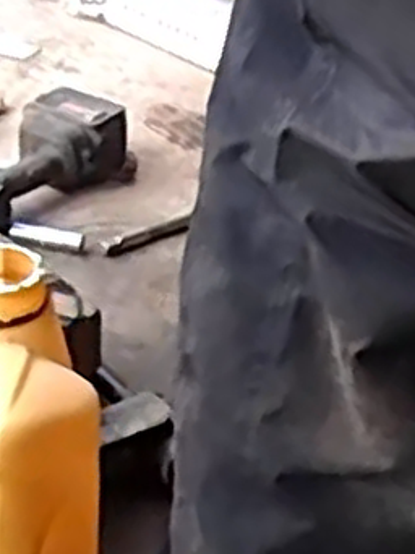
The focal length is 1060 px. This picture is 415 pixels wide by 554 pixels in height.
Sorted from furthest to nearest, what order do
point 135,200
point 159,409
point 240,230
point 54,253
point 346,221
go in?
point 135,200, point 54,253, point 159,409, point 240,230, point 346,221

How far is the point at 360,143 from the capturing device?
353 millimetres

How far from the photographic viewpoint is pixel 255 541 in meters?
0.415

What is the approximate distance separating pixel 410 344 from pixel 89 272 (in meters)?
0.732

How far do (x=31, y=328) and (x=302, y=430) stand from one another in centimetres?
19.9

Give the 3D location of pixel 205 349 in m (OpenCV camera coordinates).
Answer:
(-0.001, 0.027, 0.414)

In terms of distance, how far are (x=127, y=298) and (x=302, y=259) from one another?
673 millimetres

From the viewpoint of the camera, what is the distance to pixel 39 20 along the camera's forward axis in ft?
5.500

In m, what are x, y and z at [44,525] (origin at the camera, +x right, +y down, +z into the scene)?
(-0.071, 0.107, 0.470)

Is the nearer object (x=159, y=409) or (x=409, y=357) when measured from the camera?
(x=409, y=357)

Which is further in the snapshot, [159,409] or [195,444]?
[159,409]

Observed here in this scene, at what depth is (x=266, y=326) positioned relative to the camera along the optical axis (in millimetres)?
395

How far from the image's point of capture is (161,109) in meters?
1.412

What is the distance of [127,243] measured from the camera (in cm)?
111.7

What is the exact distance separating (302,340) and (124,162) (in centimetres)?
89.8

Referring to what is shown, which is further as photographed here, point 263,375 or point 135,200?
point 135,200

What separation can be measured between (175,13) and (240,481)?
1244mm

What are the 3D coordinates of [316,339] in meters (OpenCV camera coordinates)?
(0.040, 0.022, 0.391)

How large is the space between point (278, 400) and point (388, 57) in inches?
5.11

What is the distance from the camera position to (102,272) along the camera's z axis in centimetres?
108.3

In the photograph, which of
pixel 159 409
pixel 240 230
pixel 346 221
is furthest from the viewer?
pixel 159 409

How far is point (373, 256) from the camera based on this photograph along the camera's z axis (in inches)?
14.39

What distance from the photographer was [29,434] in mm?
455
